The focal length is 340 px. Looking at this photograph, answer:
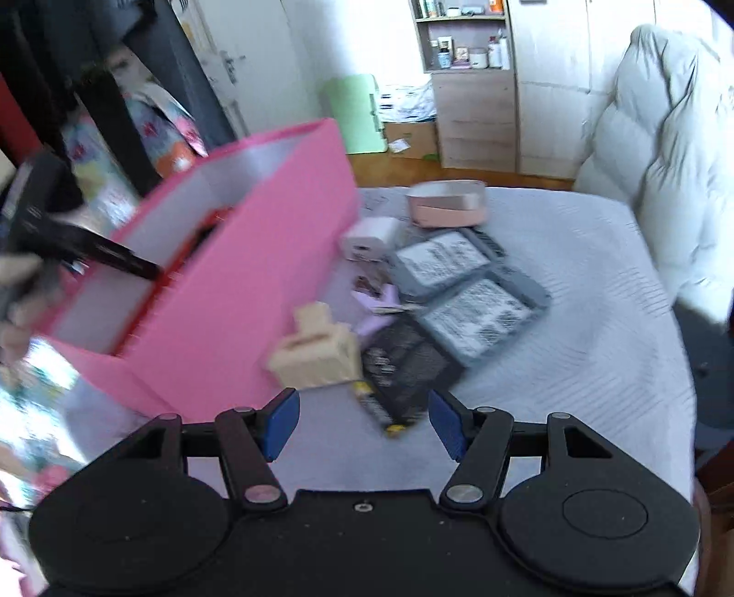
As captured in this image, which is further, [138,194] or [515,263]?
[138,194]

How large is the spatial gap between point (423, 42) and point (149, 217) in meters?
1.801

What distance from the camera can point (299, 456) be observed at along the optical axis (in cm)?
18.5

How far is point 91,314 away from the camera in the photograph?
245mm

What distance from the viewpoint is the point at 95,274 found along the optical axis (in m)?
0.247

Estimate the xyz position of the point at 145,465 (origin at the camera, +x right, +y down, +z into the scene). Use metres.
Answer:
(-0.047, 0.032, 0.058)

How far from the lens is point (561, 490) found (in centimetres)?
5.2

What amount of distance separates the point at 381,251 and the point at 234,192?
8.83 inches

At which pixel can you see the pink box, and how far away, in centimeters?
(257, 275), 19.0 centimeters

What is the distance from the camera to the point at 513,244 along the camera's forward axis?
0.257 metres

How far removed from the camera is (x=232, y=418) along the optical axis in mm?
88

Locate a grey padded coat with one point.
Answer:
(664,160)

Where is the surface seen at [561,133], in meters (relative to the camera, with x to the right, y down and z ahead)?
(1.026, -0.963, 1.355)

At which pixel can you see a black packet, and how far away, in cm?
[404,367], 19.4 cm

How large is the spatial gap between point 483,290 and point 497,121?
1.733 meters

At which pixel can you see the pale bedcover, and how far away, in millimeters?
(573,321), 196 millimeters

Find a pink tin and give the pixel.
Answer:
(447,204)

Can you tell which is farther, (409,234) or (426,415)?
(409,234)

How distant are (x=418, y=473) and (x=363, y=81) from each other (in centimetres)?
231.6

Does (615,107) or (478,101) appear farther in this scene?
(478,101)

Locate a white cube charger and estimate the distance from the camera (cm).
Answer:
(369, 239), 27.2 cm

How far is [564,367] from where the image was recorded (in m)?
0.177

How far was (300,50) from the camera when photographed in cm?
169.6
